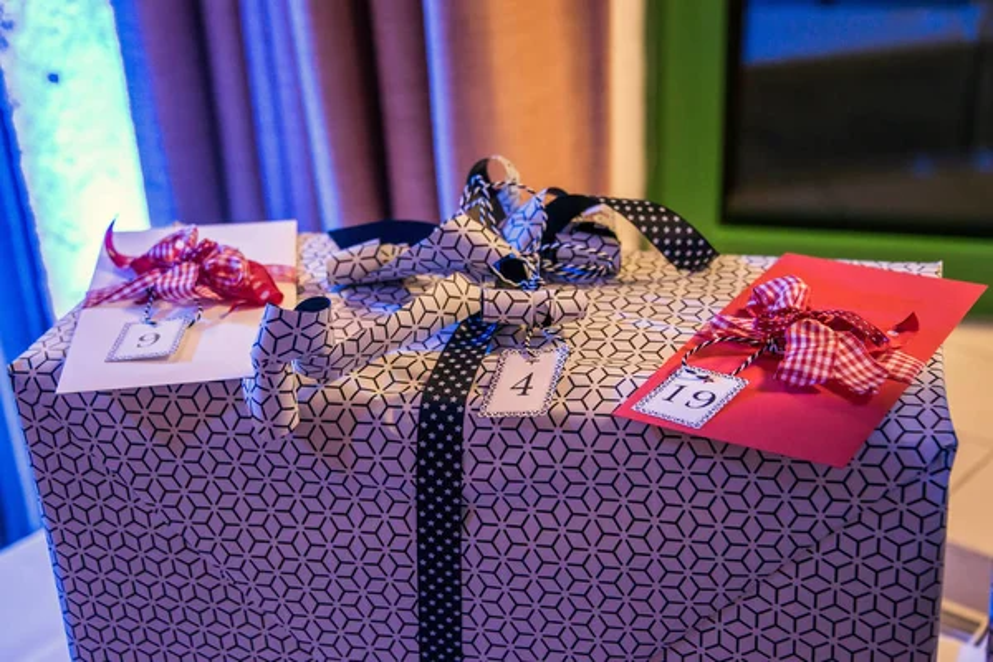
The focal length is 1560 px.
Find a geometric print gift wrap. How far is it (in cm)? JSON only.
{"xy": [528, 507], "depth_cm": 65.9}
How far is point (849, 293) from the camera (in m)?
0.735
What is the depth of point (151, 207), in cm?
92.9
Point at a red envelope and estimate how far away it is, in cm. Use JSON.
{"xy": [820, 404], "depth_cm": 63.5}
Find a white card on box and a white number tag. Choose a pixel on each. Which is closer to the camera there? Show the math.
White card on box: pixel (201, 340), depth ≈ 71.1 cm
White number tag: pixel (690, 396), depth ≈ 64.4 cm
Depths: 64.4 < 71.1
Answer: white number tag
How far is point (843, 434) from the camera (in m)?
0.617
